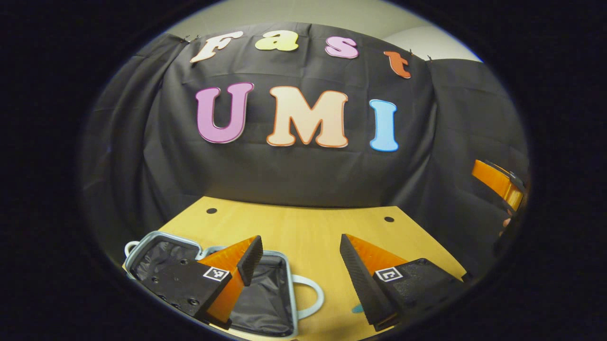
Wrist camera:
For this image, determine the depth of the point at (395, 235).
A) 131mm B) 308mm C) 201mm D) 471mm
D
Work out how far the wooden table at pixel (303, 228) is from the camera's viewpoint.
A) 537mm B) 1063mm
A
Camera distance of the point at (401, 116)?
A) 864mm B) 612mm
B
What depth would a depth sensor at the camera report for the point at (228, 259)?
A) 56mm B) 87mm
B
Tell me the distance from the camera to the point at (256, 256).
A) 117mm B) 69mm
A
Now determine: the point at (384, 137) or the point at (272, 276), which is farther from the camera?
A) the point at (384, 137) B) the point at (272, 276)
A
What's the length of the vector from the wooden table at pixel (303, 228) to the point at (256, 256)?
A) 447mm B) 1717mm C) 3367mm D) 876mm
A
